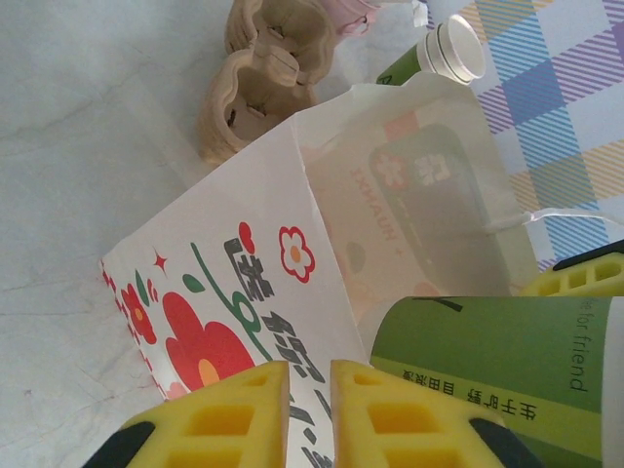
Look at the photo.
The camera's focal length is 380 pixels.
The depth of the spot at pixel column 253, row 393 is 72 mm.
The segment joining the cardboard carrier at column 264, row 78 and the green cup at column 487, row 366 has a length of 312 mm.
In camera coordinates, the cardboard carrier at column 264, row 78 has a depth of 356 mm.
